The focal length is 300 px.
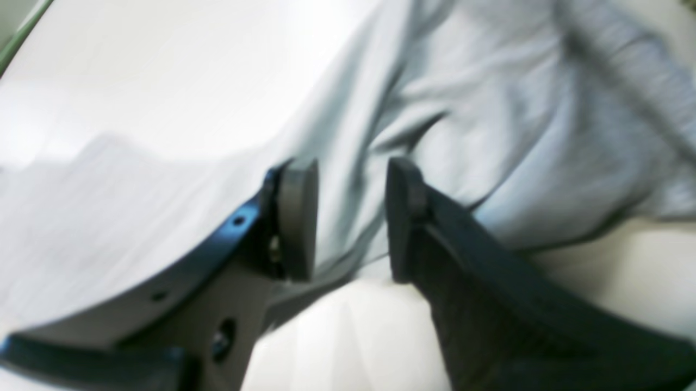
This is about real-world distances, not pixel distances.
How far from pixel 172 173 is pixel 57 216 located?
0.13 metres

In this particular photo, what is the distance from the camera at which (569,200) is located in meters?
0.17

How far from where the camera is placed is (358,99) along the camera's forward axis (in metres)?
0.23

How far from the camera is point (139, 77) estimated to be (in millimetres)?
310

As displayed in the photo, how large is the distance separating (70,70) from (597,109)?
521 mm

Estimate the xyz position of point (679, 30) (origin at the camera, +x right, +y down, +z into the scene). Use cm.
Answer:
(22.1, -11.1, 19.3)

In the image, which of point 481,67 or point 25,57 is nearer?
point 481,67

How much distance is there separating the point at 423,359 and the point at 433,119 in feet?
0.52

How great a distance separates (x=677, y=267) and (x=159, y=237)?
0.34 m

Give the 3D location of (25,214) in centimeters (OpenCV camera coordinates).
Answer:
(-31.6, 1.8, 28.6)

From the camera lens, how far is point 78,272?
24.8cm

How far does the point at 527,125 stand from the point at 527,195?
50 mm

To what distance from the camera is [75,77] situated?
0.34 m

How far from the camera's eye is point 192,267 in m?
0.07

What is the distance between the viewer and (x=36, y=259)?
264mm

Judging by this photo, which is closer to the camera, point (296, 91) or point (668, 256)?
point (668, 256)

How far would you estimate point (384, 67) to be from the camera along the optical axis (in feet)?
0.76

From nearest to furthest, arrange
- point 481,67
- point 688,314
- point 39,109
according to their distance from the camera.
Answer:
point 688,314, point 481,67, point 39,109

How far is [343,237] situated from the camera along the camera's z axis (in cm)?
19.9

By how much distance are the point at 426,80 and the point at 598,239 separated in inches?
6.06

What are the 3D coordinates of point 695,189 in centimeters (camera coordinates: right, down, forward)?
(19.8, -0.3, 16.6)

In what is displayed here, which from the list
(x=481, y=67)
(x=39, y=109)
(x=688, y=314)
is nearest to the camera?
(x=688, y=314)

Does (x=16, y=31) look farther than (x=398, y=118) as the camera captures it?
Yes
